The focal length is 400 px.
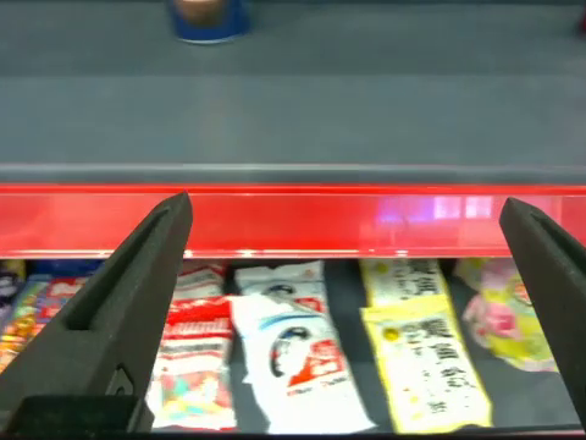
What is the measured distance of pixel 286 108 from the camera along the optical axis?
0.829 feet

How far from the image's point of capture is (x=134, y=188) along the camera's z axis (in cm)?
20.2

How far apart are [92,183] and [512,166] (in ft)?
0.704

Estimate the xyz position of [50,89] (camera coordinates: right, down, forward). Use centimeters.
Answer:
(-16.2, -8.7, 28.0)

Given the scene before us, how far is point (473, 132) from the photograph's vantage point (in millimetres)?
227

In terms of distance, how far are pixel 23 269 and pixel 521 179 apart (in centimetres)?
69.0

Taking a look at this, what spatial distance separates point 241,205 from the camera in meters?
0.202

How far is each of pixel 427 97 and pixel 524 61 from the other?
10.9cm

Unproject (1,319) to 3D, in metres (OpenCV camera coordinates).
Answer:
(-0.393, 0.135, 0.565)

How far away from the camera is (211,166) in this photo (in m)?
0.207

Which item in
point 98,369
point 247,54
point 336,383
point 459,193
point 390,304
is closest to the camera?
point 98,369

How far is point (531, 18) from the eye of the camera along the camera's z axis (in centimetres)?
37.4

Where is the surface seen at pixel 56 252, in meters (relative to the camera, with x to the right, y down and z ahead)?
(-0.122, 0.017, 0.215)

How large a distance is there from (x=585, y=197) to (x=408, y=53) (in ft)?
0.591

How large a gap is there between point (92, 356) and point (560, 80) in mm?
333

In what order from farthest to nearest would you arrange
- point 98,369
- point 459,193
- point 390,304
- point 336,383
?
point 390,304, point 336,383, point 459,193, point 98,369

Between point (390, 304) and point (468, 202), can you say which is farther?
point (390, 304)

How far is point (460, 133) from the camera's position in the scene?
226 mm

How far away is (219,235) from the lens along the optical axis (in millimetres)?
207

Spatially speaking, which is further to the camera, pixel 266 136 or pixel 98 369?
pixel 266 136

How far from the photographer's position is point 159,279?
10.3 cm

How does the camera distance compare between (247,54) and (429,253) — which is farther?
(247,54)

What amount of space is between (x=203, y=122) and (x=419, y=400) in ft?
1.364
